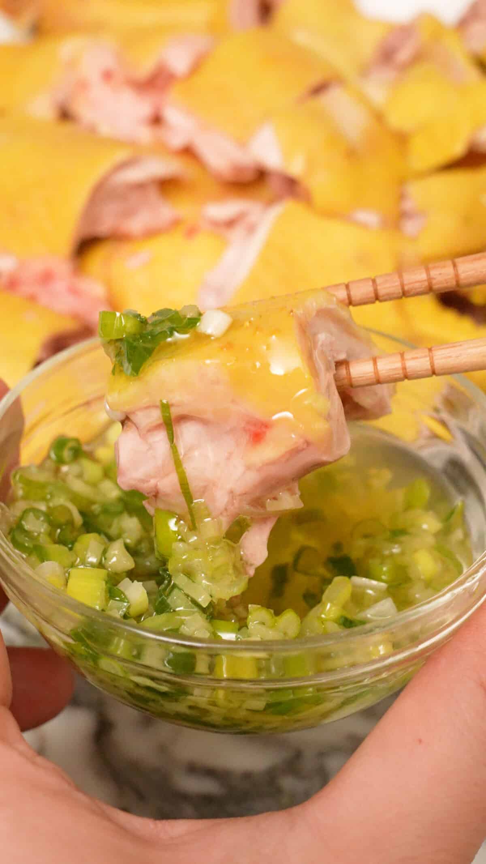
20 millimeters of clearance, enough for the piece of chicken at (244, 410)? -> no
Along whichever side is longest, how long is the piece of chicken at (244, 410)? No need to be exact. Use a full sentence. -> The length of the piece of chicken at (244, 410) is about 55 millimeters.
